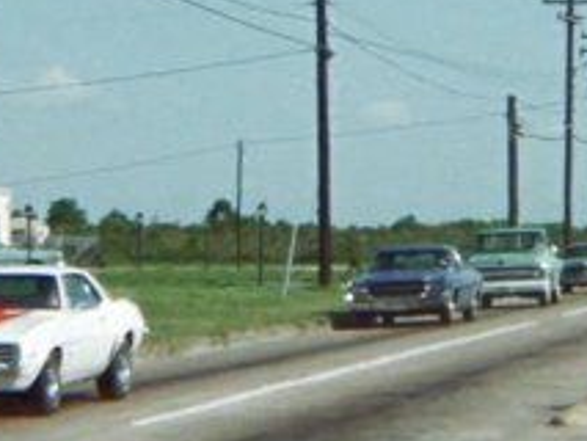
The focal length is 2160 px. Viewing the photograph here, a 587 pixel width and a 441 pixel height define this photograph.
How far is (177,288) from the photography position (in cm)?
5605

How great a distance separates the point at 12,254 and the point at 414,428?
45.4 m

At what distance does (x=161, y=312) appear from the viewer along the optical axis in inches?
1544

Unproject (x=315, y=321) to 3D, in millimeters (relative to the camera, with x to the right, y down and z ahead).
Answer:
(413, 1823, 39540)

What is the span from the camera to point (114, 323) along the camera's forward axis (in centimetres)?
2210

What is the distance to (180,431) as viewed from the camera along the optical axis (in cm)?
1832

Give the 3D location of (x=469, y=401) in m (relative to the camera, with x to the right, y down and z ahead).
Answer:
(1.71, 1.75, 20.99)

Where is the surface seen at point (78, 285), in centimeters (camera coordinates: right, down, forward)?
(-213, 64, 2180)

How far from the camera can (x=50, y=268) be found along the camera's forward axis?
70.2 feet

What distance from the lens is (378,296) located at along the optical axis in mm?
39408

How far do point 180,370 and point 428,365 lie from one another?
10.3ft

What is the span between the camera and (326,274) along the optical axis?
51028 mm

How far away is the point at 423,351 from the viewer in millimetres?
30285

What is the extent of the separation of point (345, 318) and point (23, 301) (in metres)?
21.5

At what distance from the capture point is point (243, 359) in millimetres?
29630
